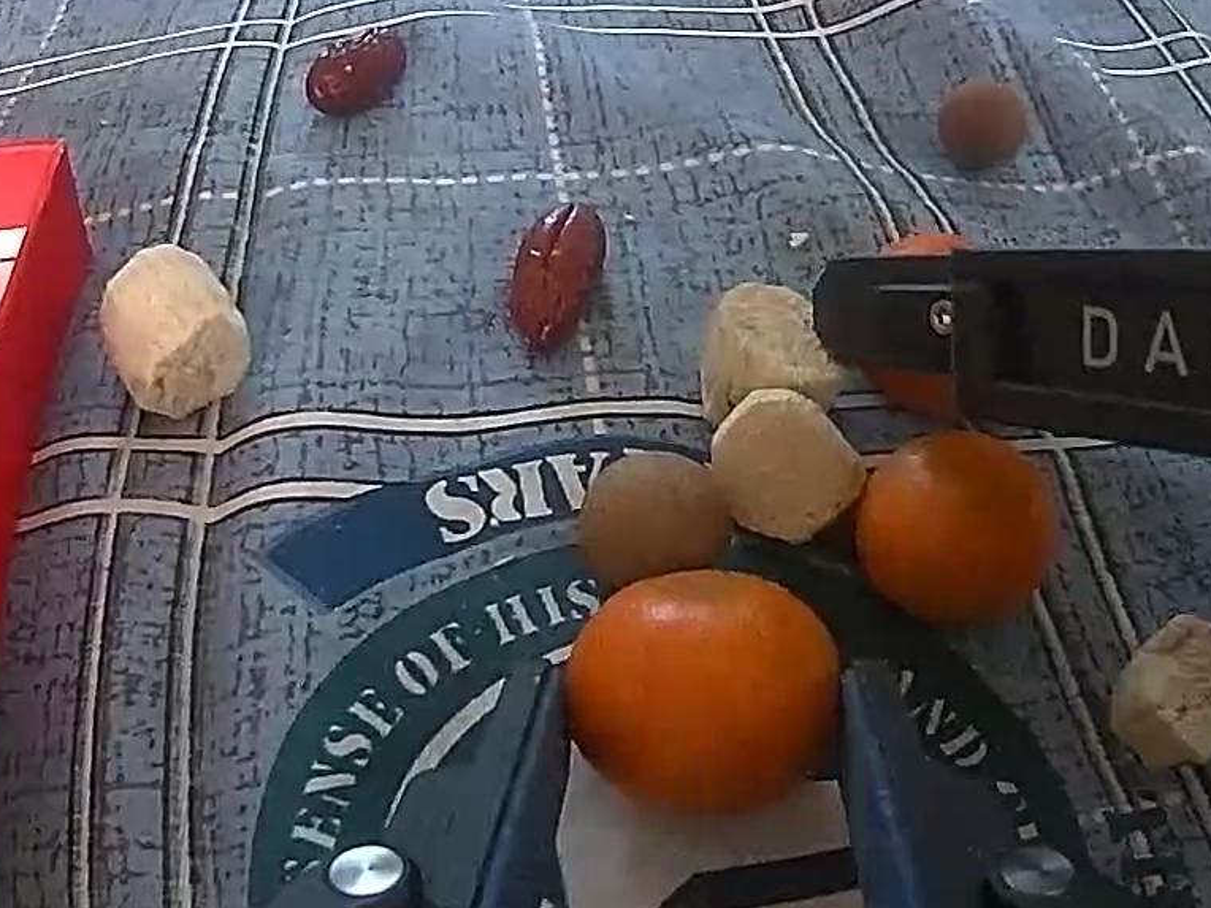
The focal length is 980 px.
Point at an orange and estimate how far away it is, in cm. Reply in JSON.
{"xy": [698, 688], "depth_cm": 10.8}
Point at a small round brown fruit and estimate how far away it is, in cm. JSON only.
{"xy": [653, 515], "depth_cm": 14.4}
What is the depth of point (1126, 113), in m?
0.24
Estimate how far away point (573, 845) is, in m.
0.12
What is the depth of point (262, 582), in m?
0.14
